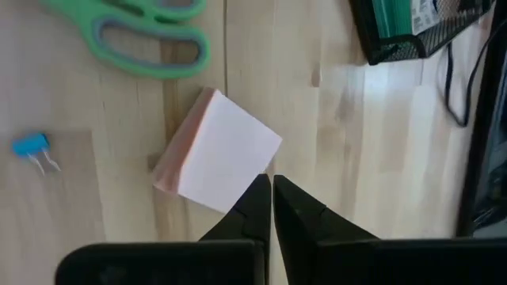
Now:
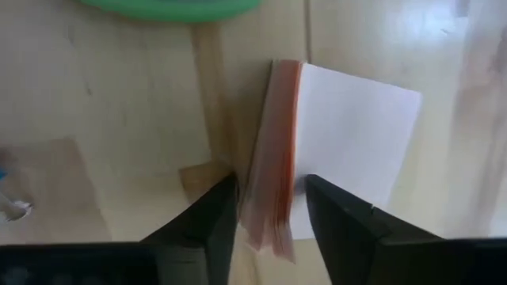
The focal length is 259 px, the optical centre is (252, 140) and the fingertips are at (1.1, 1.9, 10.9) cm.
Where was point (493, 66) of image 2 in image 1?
[338, 116]
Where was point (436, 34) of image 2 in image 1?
[300, 94]
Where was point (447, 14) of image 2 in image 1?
[305, 85]
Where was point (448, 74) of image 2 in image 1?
[310, 117]
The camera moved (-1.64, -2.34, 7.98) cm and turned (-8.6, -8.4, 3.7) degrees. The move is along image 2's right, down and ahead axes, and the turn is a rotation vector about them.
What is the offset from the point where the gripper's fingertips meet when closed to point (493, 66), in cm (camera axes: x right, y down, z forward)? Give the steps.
Same point in image 1: (338, 116)
Lens distortion: small
Without the rotation = (338, 116) rotated by (8.6, 8.4, -3.7) degrees = (383, 66)
Shift in x = 383 − 493 = -110 px
Pixels from centre = 383 − 252 = 131 px
Depth = (focal length × move right − pixels from centre × move ahead) ÷ shift = (259 × (-1.64) − 131 × 7.98) ÷ (-110) = (-424.76 − 1045.38) ÷ (-110) = -1470.14 ÷ (-110) = 13.4 cm
Right of the camera = (x − centre x) × depth ÷ focal length = (493 − 252) × 13.4 ÷ 259 = 12.5 cm
Down from the camera = (y − centre y) × depth ÷ focal length = (66 − 140) × 13.4 ÷ 259 = -3.8 cm
Offset = (right, down, depth) − fingertips = (12.5, -3.8, 13.4) − (1.1, 1.9, 10.9) = (11.4, -5.7, 2.5) cm
Between the fingers? no
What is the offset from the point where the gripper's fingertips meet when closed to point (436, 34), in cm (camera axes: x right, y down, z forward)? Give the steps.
Same point in image 1: (300, 94)
Lens distortion: small
Without the rotation = (300, 94) rotated by (8.6, 8.4, -3.7) degrees = (339, 45)
Shift in x = 339 − 436 = -97 px
Pixels from centre = 339 − 252 = 87 px
Depth = (focal length × move right − pixels from centre × move ahead) ÷ shift = (259 × (-1.64) − 87 × 7.98) ÷ (-97) = (-424.76 − 694.26) ÷ (-97) = -1119.02 ÷ (-97) = 11.5 cm
Right of the camera ≈ 8.3 cm
Down from the camera ≈ -4.8 cm
Offset = (right, down, depth) − fingertips = (8.3, -4.8, 11.5) − (1.1, 1.9, 10.9) = (7.2, -6.7, 0.6) cm
Between the fingers? no
